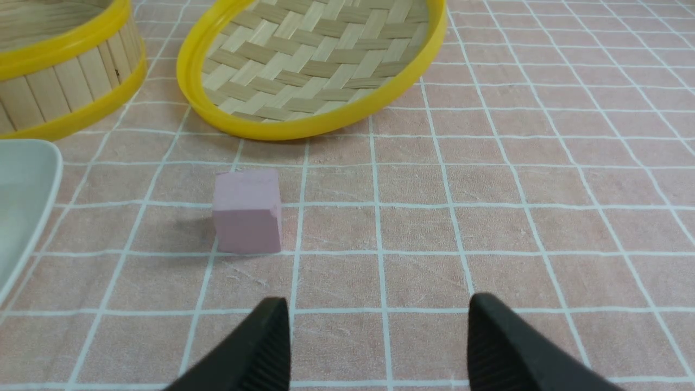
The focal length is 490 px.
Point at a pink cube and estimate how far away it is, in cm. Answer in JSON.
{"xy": [247, 216], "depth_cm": 26.4}
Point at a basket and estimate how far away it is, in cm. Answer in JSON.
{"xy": [293, 65], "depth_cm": 41.5}
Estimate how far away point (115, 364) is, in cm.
23.1
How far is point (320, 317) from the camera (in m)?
0.253
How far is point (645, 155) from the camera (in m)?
0.363
